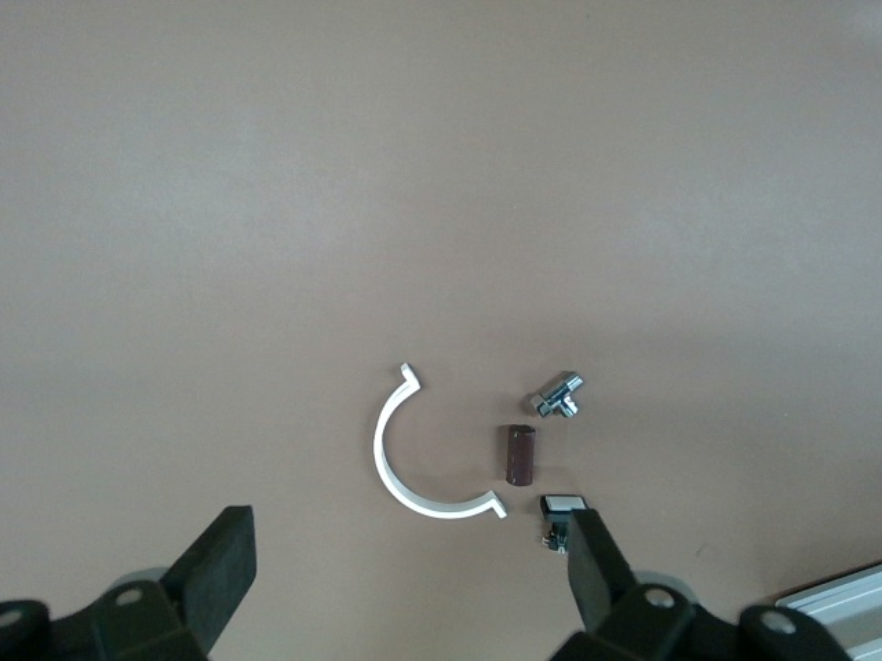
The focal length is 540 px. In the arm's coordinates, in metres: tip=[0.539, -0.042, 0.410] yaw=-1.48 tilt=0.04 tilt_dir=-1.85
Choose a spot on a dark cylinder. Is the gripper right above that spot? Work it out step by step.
Dark cylinder: at (521, 434)
Spot straight below the gripper: (421, 354)
Gap right in the picture ≈ 0.106 m
Gap up in the picture ≈ -0.086 m
Picture right, in the arm's axes = (cos(yaw), sin(yaw)) = (cos(-1.48), sin(-1.48)) = (0.091, -0.996)
Picture up, in the arm's axes = (-sin(yaw), cos(yaw)) = (0.996, 0.091)
Move = gap right * picture right + gap up * picture up = 0.106 * (0.091, -0.996) + (-0.086) * (0.996, 0.091) = (-0.076, -0.113) m
Target = tip + move = (0.539, -0.042) + (-0.076, -0.113) = (0.463, -0.155) m
Distance to move = sqrt((-0.076)^2 + (-0.113)^2) = 0.136 m
Lined up (within 0.02 m)? 0.136 >= 0.02, so no
